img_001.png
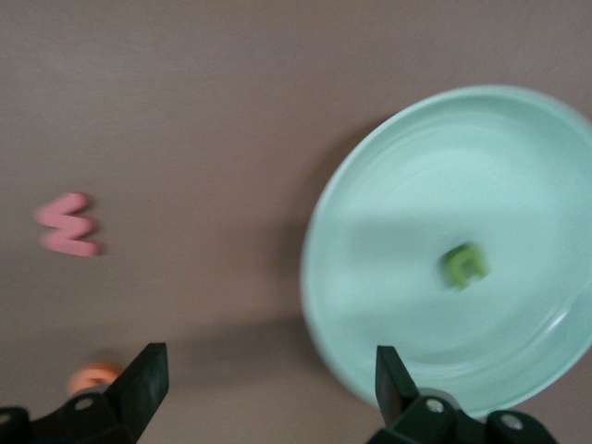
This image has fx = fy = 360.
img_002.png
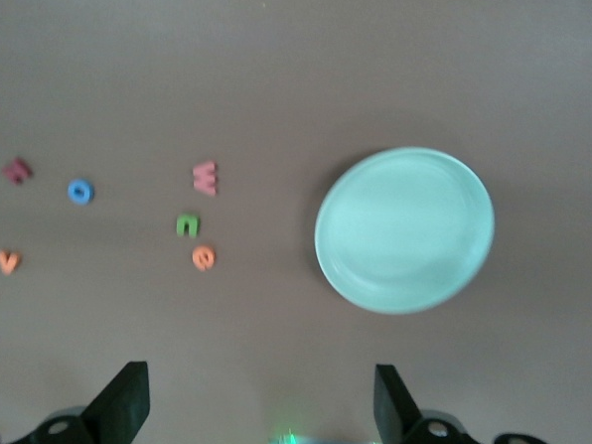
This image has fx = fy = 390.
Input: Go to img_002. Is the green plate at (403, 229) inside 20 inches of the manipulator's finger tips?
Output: yes
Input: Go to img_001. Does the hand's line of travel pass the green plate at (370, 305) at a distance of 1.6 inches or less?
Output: no
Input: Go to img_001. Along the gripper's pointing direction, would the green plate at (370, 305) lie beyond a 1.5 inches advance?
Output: yes
